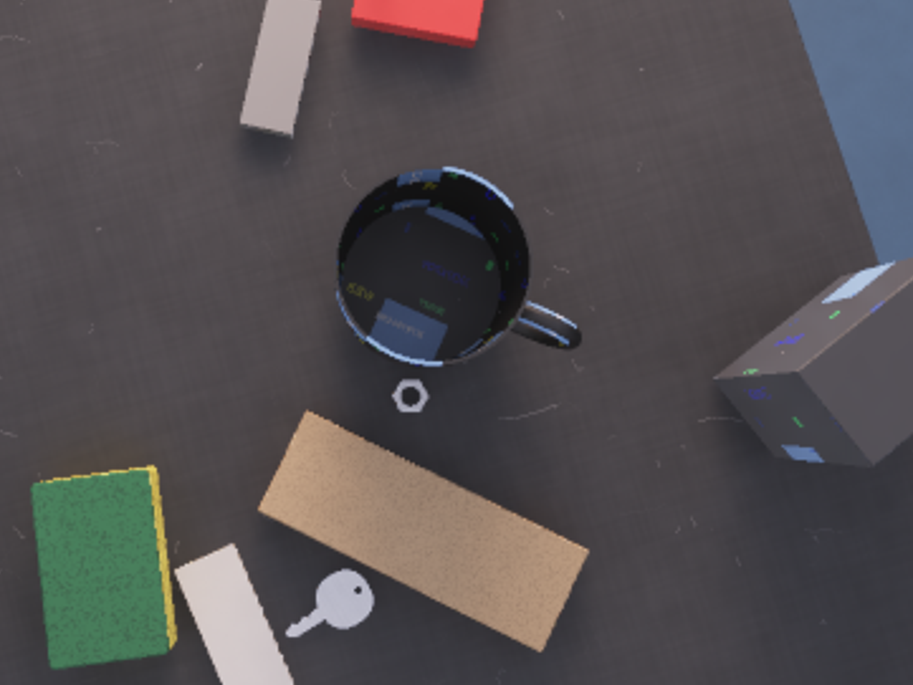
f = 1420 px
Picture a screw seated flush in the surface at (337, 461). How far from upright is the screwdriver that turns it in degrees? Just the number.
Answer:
0
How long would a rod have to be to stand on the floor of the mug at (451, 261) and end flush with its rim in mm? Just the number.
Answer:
103
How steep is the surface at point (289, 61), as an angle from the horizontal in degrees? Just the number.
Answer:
0
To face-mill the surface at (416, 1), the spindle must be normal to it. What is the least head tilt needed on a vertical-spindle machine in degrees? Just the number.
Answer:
0
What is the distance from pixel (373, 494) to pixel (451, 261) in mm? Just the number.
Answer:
128
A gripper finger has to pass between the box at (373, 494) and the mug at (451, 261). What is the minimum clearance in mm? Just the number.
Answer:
41
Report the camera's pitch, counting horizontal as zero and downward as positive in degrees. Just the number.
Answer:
85
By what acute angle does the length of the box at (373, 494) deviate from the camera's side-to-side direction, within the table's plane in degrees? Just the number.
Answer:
26
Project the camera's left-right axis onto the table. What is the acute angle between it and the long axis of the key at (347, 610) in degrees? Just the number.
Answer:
32
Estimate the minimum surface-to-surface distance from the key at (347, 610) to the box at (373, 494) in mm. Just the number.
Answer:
7
